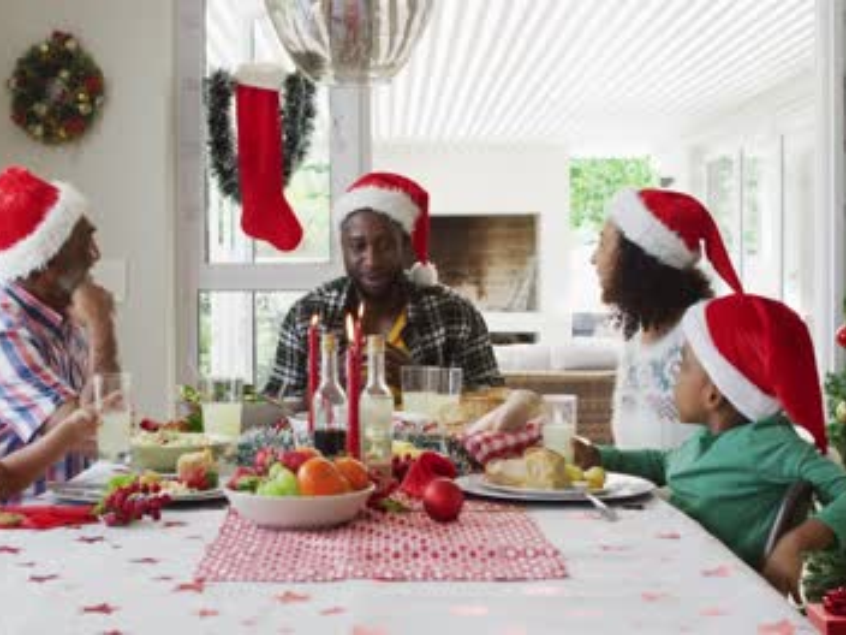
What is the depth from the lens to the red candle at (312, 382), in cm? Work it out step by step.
Edge pixels: (314, 314), (311, 436)
Real span parallel to the image plane ≈ 20.0 cm
Apparent span = sqrt((314 - 311)^2 + (436 - 314)^2) = 122 px
Focal length ≈ 1230 px
Depth = focal length * real span / apparent span = 1230 * 20.0 / 122 = 201.6 cm
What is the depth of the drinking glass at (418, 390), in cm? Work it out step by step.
Edge pixels: (416, 365), (416, 414)
Real span parallel to the image plane ≈ 9.3 cm
Apparent span = 414 - 365 = 49 px
Depth = focal length * real span / apparent span = 1230 * 9.3 / 49 = 233.4 cm
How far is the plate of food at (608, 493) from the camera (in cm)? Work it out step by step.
Edge pixels: (460, 487), (657, 487)
Real span parallel to the image plane ≈ 29.3 cm
Apparent span = 657 - 460 = 197 px
Depth = focal length * real span / apparent span = 1230 * 29.3 / 197 = 182.9 cm
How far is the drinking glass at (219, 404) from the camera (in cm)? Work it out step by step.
Edge pixels: (222, 377), (223, 437)
Real span parallel to the image plane ≈ 11.0 cm
Apparent span = sqrt((223 - 222)^2 + (437 - 377)^2) = 60 px
Depth = focal length * real span / apparent span = 1230 * 11.0 / 60 = 225.5 cm
